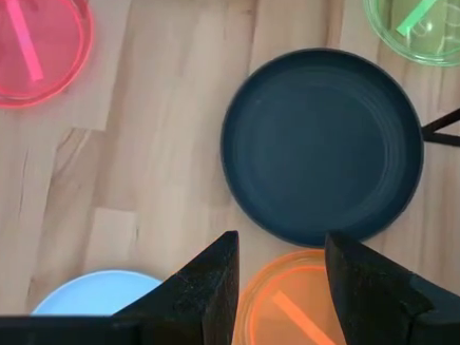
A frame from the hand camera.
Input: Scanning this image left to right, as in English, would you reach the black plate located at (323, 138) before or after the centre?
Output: after
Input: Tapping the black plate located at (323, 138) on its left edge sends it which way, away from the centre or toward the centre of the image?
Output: away from the centre
